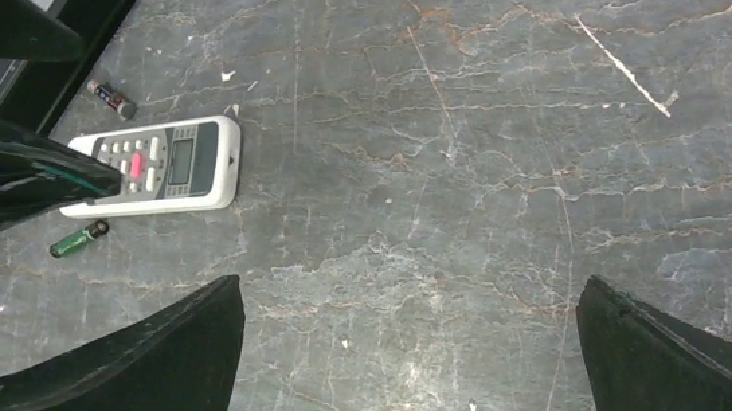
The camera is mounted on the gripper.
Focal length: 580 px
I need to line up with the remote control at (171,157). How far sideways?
Just about 14.2 centimetres to the left.
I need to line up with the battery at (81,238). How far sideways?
Just about 21.3 centimetres to the left.
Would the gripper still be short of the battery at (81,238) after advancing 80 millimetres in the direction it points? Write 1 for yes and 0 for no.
1
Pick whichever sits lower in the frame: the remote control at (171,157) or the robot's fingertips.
The robot's fingertips are lower in the frame.
